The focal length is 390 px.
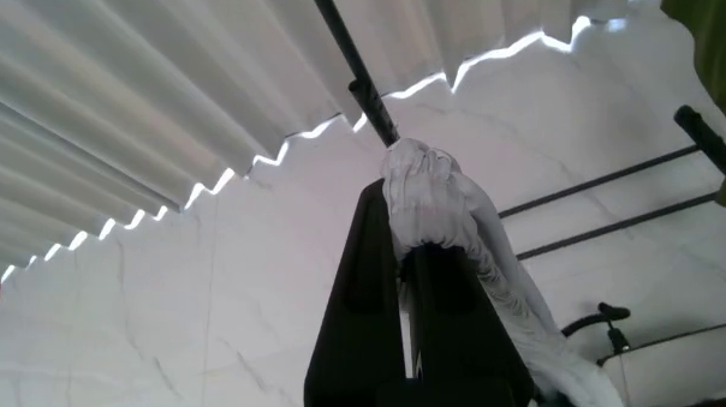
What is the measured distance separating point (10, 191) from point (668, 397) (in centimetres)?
224.1

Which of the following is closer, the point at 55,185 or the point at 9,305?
the point at 55,185

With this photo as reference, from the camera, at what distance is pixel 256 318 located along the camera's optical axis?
1383mm

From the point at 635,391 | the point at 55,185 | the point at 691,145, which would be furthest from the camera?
the point at 55,185

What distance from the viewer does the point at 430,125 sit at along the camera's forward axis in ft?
4.81

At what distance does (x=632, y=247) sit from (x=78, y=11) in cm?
163.6

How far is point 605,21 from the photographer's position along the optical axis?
1354 mm

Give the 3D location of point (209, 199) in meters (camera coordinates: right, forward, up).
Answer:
(-0.697, 1.771, 0.016)

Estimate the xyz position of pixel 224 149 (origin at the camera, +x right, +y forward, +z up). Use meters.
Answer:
(-0.578, 1.623, 0.226)

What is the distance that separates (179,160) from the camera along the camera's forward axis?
1.63 m

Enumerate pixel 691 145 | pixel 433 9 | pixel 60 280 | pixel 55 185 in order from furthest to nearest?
pixel 60 280 > pixel 55 185 > pixel 433 9 > pixel 691 145

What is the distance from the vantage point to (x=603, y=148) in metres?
1.17

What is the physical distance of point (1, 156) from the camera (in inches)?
57.00

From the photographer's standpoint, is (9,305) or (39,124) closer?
(39,124)

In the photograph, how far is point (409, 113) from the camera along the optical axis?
1528 millimetres

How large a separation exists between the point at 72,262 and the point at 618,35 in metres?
2.56

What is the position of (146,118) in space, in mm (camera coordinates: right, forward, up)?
(-796, 1419, 314)

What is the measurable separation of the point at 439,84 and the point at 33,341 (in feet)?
7.02

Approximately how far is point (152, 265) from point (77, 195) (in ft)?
1.46

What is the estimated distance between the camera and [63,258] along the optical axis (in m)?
1.98

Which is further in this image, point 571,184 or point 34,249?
point 34,249

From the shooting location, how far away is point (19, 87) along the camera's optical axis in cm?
122.6

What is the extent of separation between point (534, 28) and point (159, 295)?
1803 millimetres
